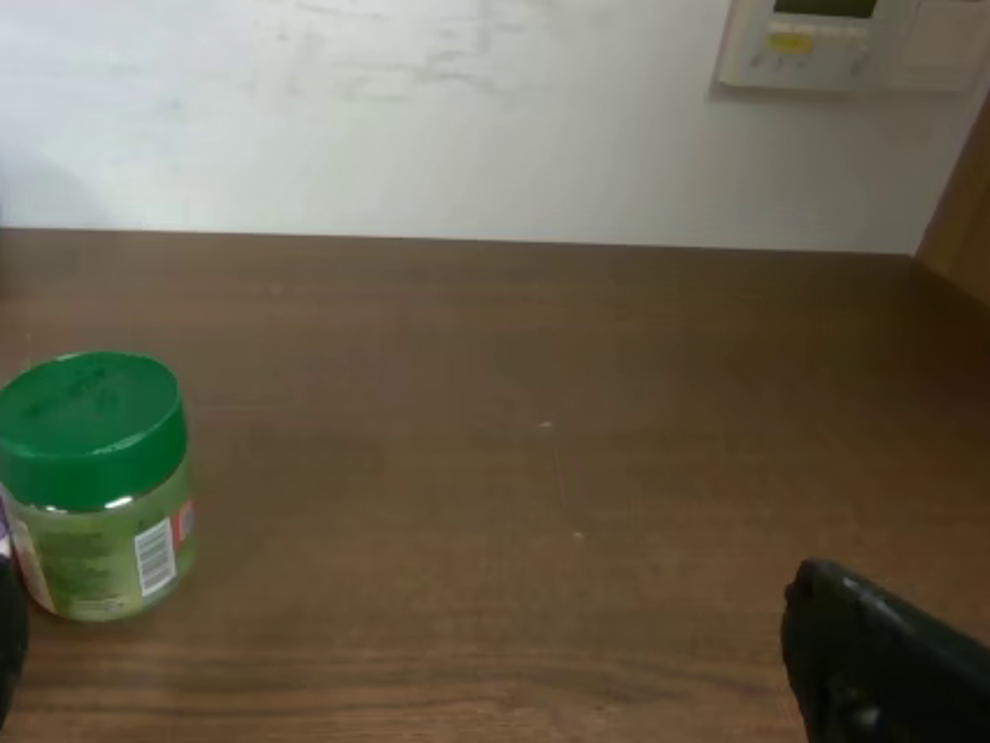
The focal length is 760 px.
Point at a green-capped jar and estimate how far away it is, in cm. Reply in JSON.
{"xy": [85, 415], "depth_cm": 26.4}
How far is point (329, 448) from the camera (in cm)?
38.8
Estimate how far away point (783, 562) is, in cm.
34.1
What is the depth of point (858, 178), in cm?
66.6
